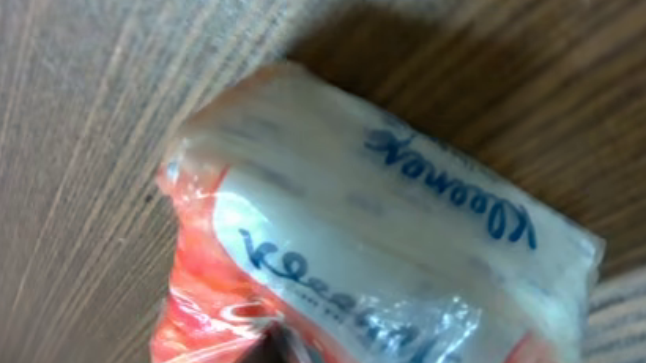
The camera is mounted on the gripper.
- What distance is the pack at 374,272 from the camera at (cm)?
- 6.4 cm.
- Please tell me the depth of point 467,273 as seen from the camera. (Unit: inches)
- 2.5 in.
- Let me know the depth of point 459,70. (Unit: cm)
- 6.7 cm.
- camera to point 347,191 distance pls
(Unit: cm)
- 6.6 cm.
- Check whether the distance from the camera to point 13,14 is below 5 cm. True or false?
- False.
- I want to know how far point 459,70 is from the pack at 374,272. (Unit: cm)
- 2.9 cm.
